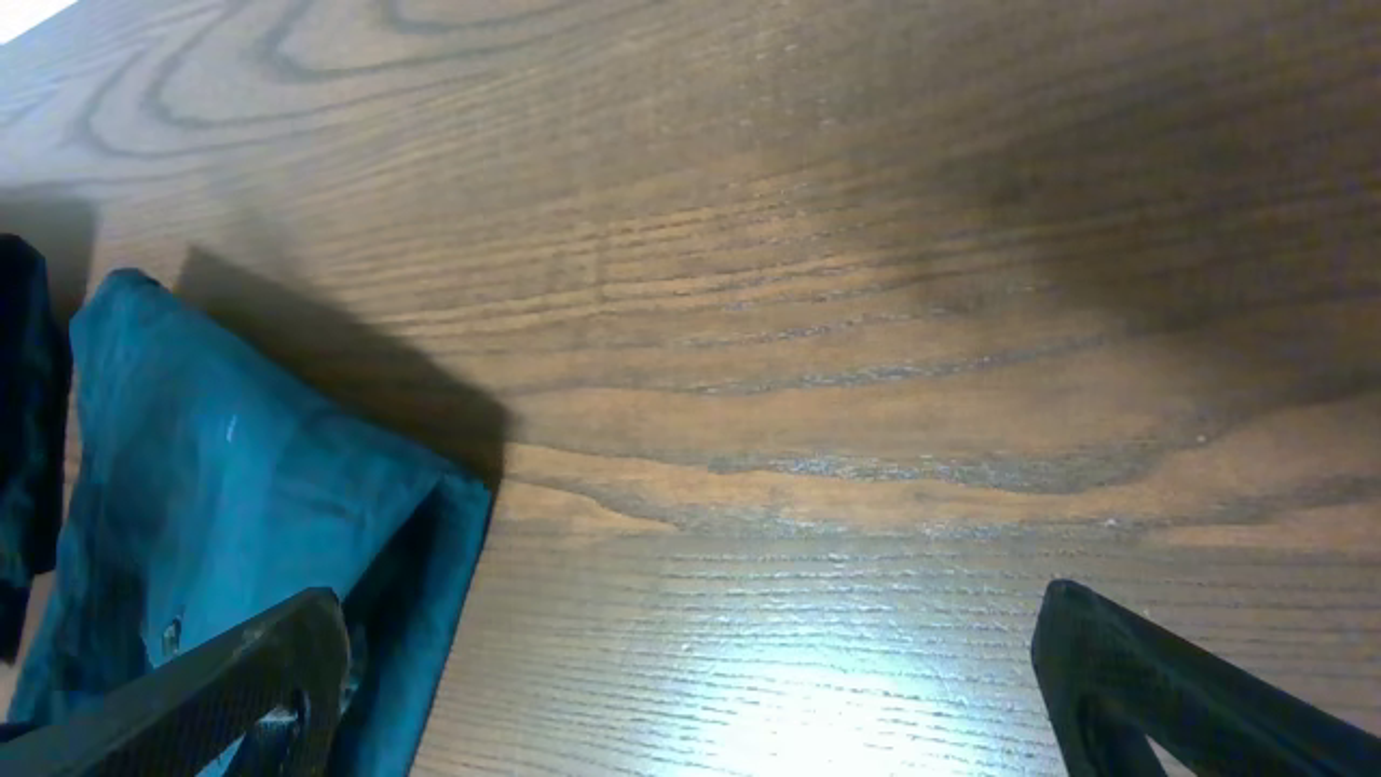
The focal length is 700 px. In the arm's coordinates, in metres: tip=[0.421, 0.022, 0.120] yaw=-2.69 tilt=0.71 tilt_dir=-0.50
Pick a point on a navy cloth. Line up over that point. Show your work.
Navy cloth: pixel (251, 499)
Going straight down, the gripper lands at: (877, 551)
Error right in the picture ≈ -0.218 m
Error up in the picture ≈ 0.013 m
Picture right, in the arm's axes = (cos(yaw), sin(yaw)) = (cos(-2.69), sin(-2.69)) = (-0.900, -0.436)
Picture up, in the arm's axes = (-sin(yaw), cos(yaw)) = (0.436, -0.900)
Move = error right × picture right + error up × picture up = -0.218 × (-0.900, -0.436) + 0.013 × (0.436, -0.900) = (0.202, 0.083) m
Target = tip + move = (0.421, 0.022) + (0.202, 0.083) = (0.623, 0.105) m
Distance to move = √(0.202² + 0.083²) = 0.218 m
Lined up before the move (within 0.02 m)? 0.218 ≥ 0.02, so no
